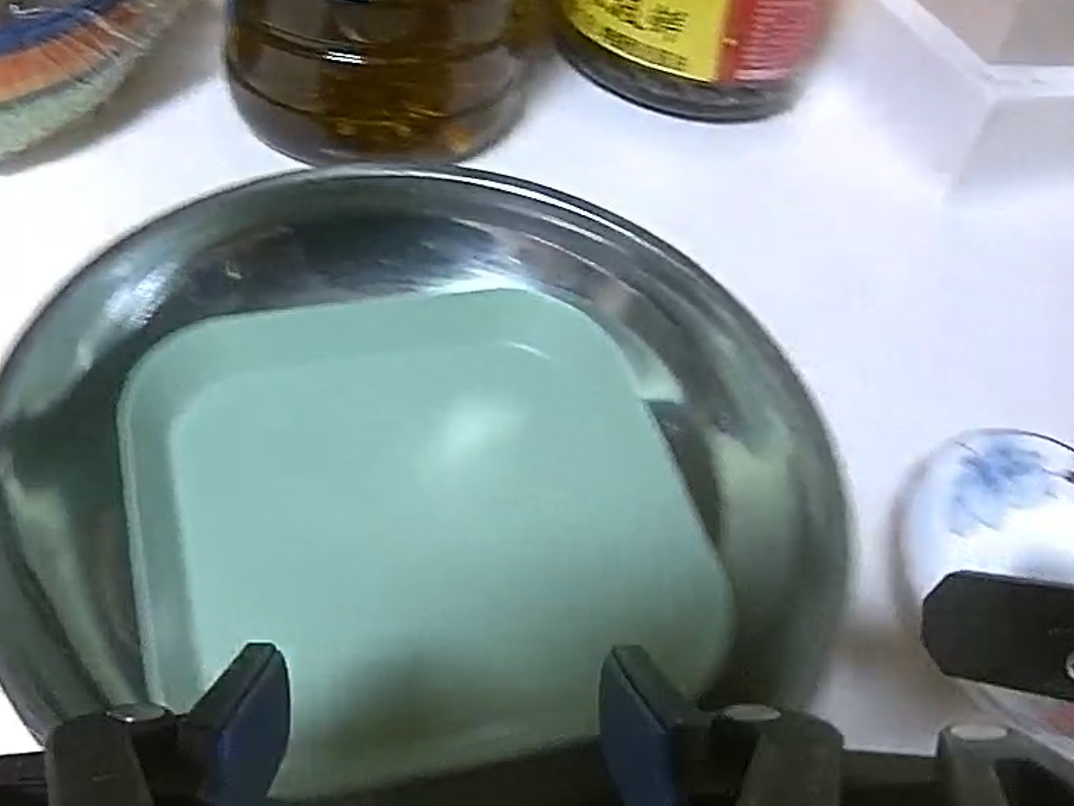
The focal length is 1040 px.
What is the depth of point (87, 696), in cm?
20.2
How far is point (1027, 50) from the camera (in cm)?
35.6
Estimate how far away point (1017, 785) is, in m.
0.082
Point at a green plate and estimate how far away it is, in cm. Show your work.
Pixel: (439, 502)
Opposite edges: (133, 585), (678, 476)
Size in the image = √((678 − 133)² + (585 − 476)²) = 556 px
Real size ≈ 14.1 cm
Depth = focal length × real size / size in the image = 1040 × 14.1 / 556 = 26.4 cm
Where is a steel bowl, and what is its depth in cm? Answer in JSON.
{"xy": [376, 231], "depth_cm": 30.1}
